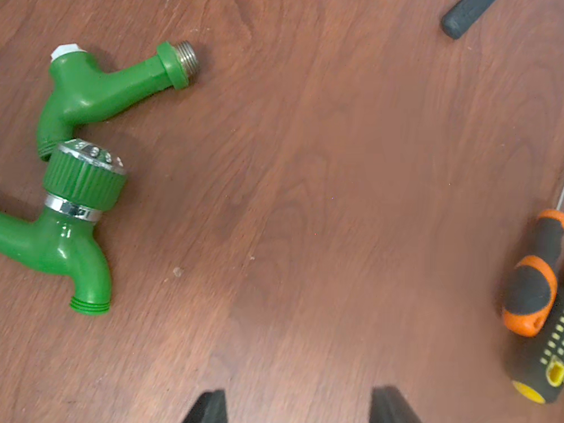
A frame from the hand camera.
one word, left or right: which side of the black-and-yellow screwdriver located at (549, 353) is the green tap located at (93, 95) on in the picture?
Answer:
left
Would reaching the orange-and-black screwdriver located at (533, 283) require the gripper fingertips to move farther than 30 cm in a straight line?
Answer:
No.
In the image, to move the green tap to the orange-and-black screwdriver located at (533, 283), is the direction down or up?
Answer:
down
In the wrist camera image, which vertical direction is the black-and-yellow screwdriver located at (549, 353) from the orange-and-black screwdriver located at (533, 283)? Reply with down or up.
Answer:
down
If the gripper moves 9.4 cm straight forward, do its fingertips undershoot the position level with the green tap?
Answer:
Yes.
